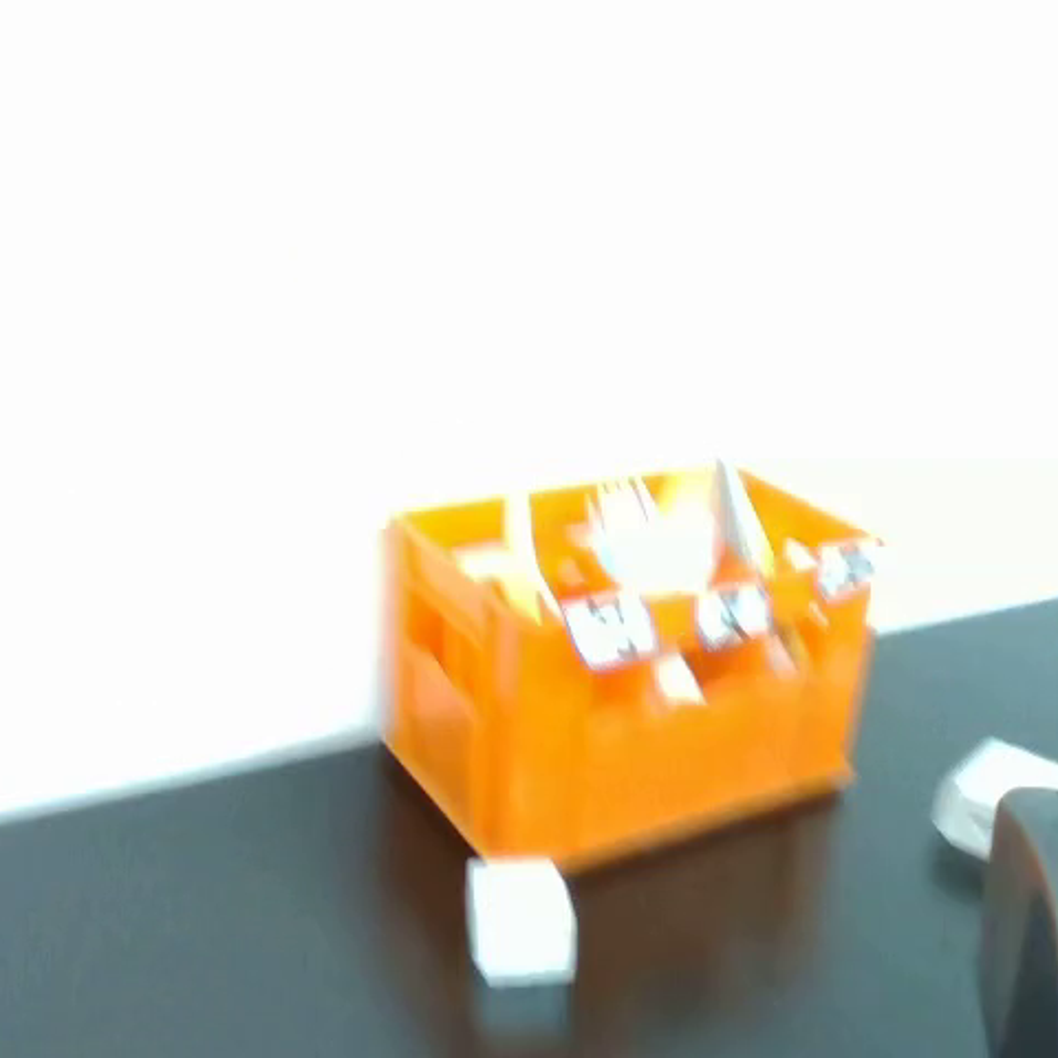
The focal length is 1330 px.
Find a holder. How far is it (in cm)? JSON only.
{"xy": [602, 730], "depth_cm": 57.5}
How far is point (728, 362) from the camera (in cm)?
69.3
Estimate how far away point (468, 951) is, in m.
0.541
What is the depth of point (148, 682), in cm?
61.8
